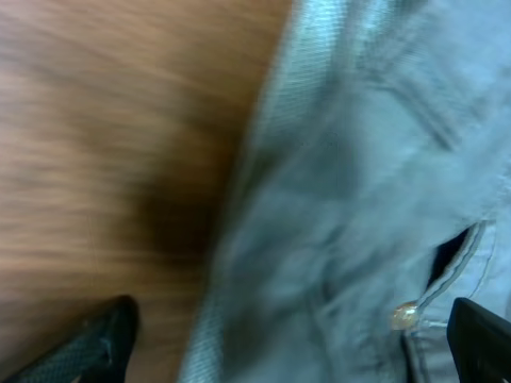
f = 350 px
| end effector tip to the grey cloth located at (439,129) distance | 10.4 centimetres |
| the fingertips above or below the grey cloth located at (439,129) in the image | below |
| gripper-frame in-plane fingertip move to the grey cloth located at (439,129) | right by 6.4 centimetres, then up by 3.1 centimetres |
